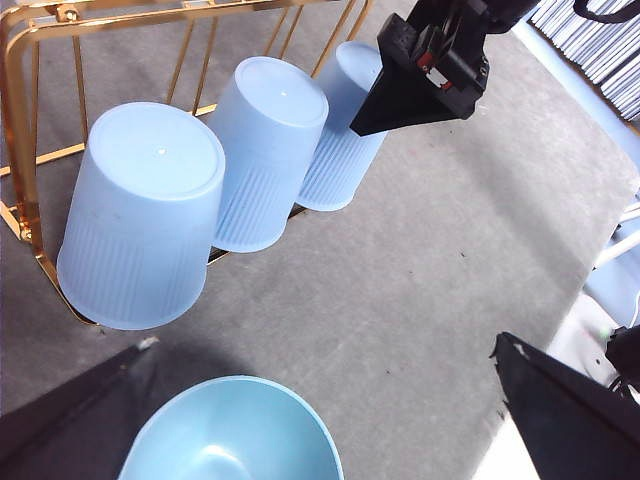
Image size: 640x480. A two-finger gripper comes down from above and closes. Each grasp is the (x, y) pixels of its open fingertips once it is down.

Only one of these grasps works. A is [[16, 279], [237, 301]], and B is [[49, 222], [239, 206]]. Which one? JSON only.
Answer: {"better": "B", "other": "misses"}

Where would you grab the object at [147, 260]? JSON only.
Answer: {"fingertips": [[47, 186], [236, 228]]}

